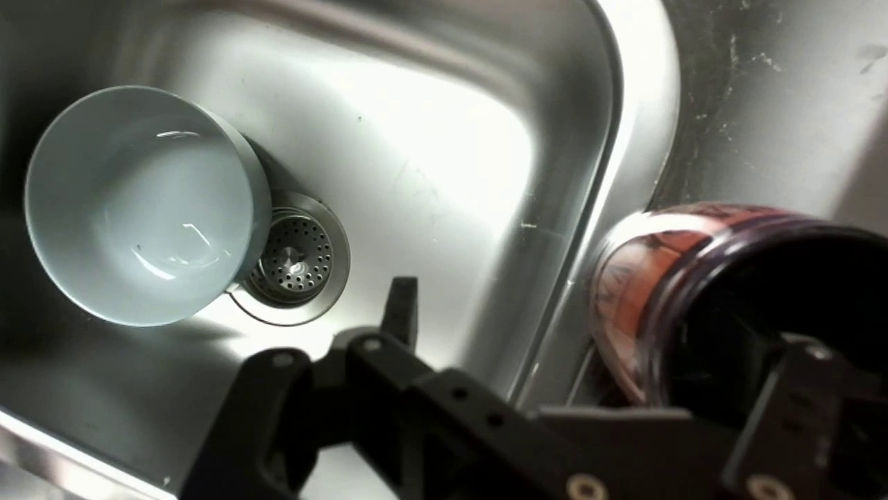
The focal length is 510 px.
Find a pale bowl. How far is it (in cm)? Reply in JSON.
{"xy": [139, 208], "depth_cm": 44.2}
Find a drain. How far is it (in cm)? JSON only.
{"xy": [294, 257], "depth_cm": 44.0}
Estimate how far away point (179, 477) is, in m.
0.320
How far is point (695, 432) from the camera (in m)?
0.094
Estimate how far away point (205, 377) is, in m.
0.441
